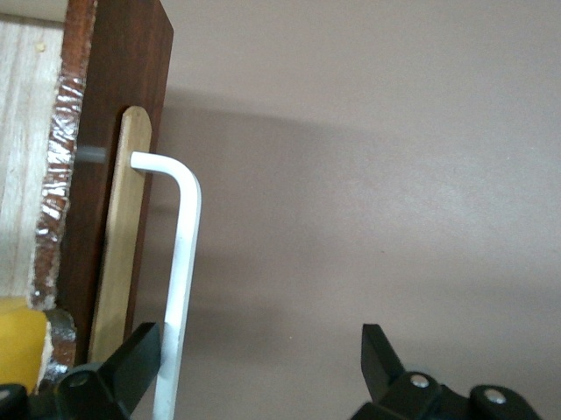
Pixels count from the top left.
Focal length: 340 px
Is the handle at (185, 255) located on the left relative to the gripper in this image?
Yes
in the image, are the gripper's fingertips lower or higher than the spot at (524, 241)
Lower
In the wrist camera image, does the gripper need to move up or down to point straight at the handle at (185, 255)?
Up
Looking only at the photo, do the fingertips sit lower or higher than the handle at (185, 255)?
Lower
